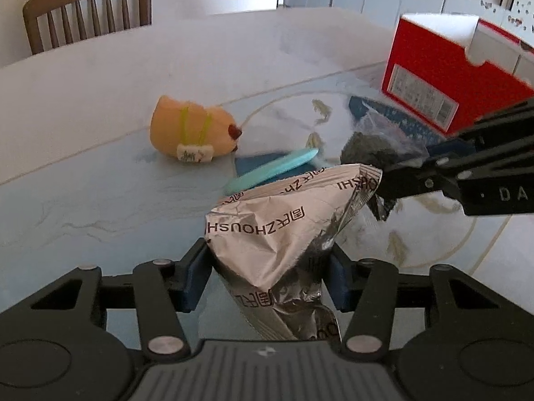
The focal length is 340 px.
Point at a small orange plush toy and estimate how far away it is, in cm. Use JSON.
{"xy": [187, 131], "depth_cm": 26.5}
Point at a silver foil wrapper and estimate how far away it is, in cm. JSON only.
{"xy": [269, 237], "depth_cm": 13.0}
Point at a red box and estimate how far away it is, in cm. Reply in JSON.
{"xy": [453, 68], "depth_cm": 32.7}
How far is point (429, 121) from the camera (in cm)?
38.0
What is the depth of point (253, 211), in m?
0.14
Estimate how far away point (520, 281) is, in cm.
21.7
